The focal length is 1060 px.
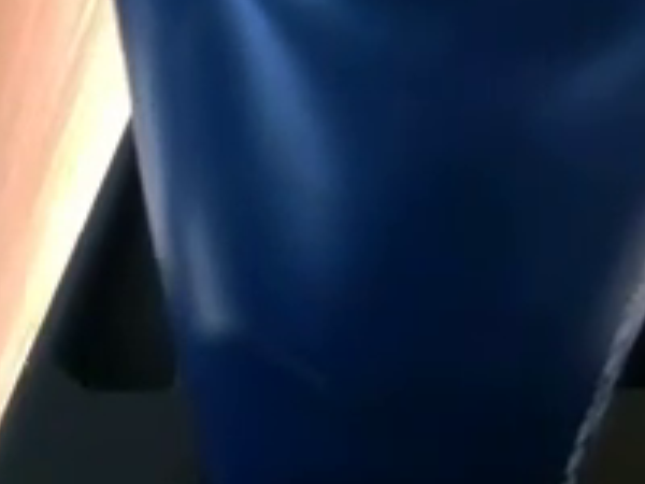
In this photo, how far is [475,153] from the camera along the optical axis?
0.167ft

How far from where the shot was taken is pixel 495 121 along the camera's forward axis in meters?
0.050

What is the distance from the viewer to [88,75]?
486 mm

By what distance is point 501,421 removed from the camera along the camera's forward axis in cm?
6.3

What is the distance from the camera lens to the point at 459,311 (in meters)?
0.057

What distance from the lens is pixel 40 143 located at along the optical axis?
1.654 ft

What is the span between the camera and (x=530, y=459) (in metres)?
0.065

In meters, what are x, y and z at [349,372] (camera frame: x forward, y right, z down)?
(0.060, 0.001, 0.007)

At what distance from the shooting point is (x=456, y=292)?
56 millimetres

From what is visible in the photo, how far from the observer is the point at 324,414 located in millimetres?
62
